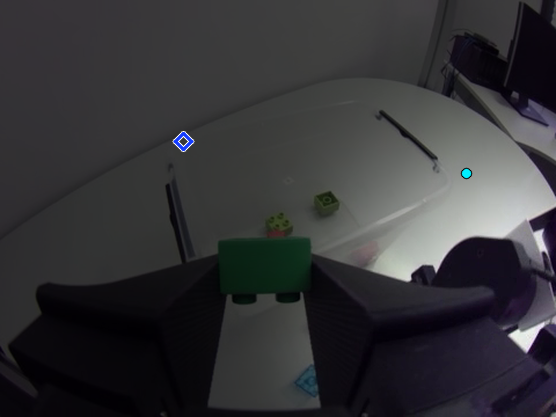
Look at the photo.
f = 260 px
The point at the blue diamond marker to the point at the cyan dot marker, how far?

about 61.9 centimeters

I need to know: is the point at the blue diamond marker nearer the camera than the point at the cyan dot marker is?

yes

